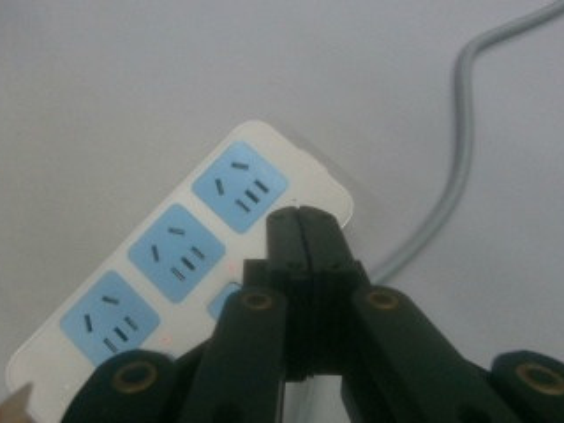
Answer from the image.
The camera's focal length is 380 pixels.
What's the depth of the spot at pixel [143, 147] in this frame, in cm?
21.3 cm
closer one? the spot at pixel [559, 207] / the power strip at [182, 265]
the power strip at [182, 265]
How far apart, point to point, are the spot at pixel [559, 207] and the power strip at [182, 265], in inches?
7.6 in
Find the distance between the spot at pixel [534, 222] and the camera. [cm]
20.4 cm
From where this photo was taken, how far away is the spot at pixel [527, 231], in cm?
20.3 cm
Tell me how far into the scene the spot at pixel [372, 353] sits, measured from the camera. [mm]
64 mm
